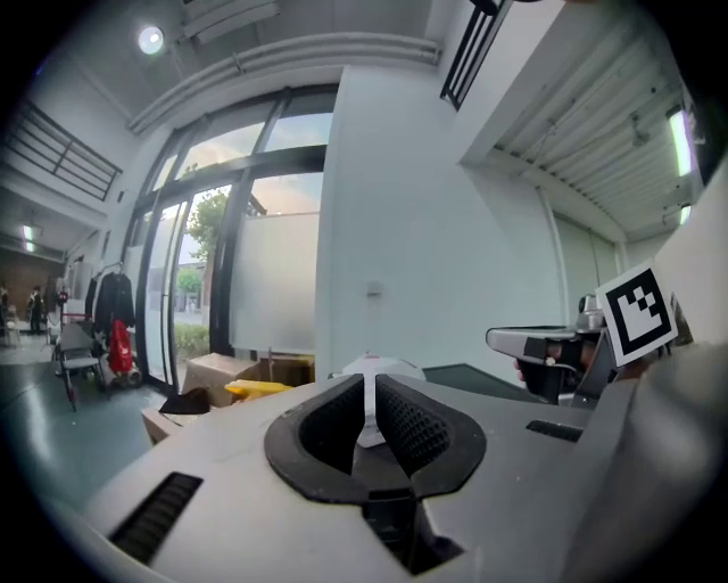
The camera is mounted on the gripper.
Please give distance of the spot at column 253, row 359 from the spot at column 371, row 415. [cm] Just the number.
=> 150.6
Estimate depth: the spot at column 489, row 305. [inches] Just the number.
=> 44.1
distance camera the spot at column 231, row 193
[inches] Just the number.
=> 52.8
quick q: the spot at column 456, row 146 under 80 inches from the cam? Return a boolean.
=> true
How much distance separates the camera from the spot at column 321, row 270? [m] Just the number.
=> 1.058
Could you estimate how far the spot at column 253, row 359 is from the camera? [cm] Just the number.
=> 128.0
